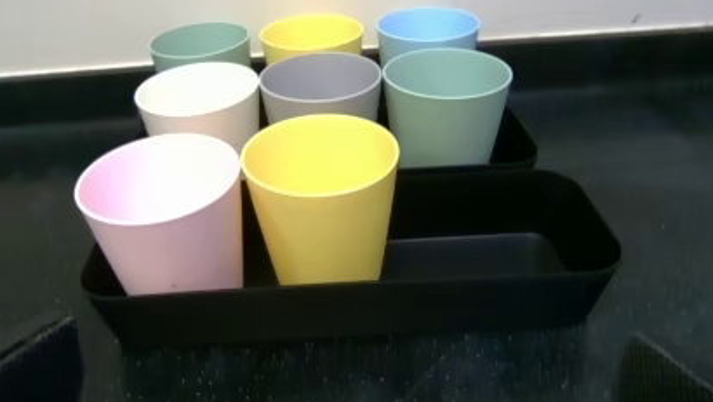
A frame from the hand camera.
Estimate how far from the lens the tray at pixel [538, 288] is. 27.4 cm
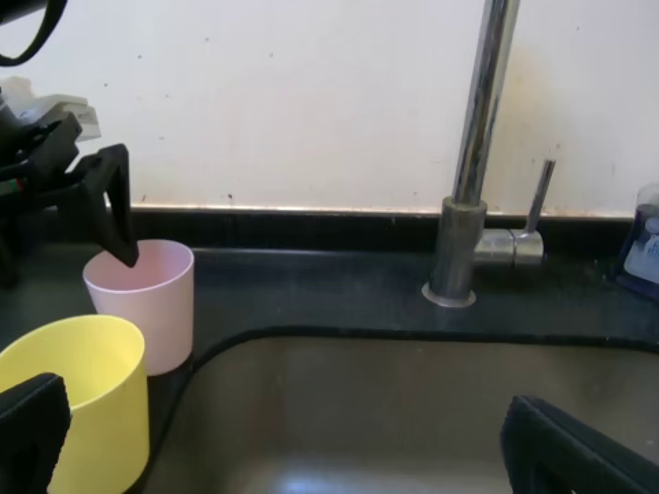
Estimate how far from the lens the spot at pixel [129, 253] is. 29.5 cm
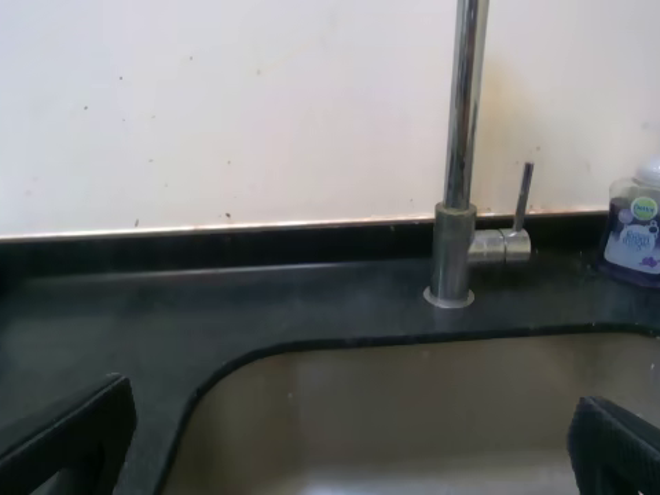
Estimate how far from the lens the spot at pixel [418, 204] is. 54.0 cm
